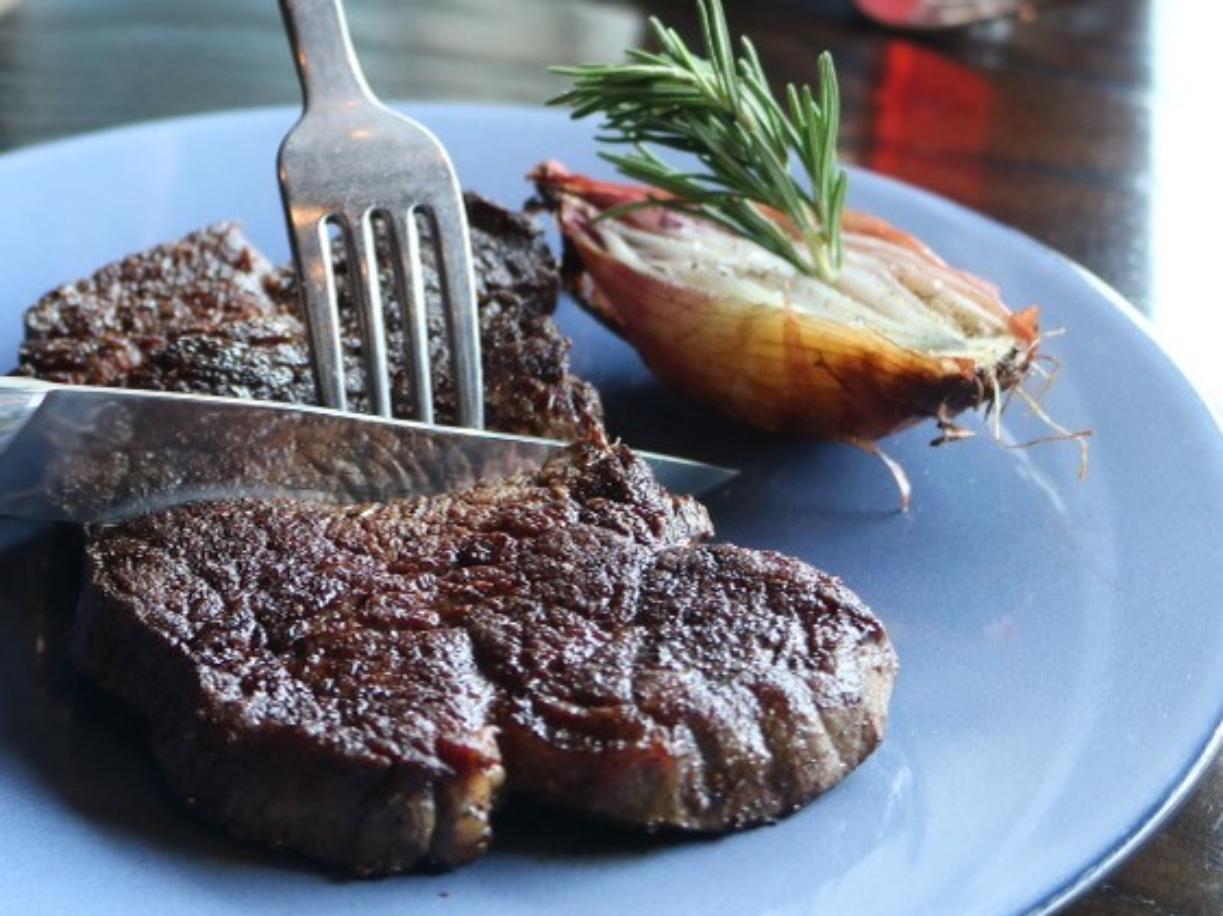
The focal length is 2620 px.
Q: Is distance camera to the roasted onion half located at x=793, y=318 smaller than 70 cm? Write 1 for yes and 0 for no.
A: 1
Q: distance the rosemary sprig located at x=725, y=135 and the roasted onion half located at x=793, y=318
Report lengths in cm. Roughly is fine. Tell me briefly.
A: Approximately 3 cm.
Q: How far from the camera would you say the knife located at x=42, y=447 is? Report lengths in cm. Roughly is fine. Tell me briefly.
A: Estimated at 35 cm.
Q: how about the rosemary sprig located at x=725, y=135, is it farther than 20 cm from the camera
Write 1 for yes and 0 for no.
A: 1
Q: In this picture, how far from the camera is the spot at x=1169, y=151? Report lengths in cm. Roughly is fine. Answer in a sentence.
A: The camera is 52 cm from the spot at x=1169, y=151.
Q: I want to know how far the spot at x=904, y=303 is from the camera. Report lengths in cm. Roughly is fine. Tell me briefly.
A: Close to 40 cm.
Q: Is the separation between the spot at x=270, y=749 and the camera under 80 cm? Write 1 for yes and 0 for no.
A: 1
